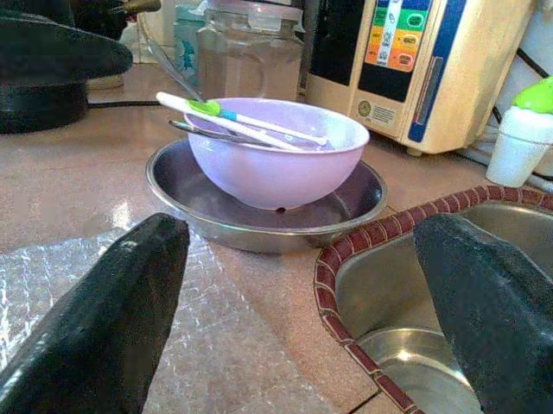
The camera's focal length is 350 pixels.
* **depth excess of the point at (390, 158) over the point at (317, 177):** 178 millimeters
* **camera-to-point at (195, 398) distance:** 140 millimeters
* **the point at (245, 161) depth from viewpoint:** 225 millimeters
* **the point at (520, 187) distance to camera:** 380 millimeters
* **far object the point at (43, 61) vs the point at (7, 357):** the point at (7, 357)
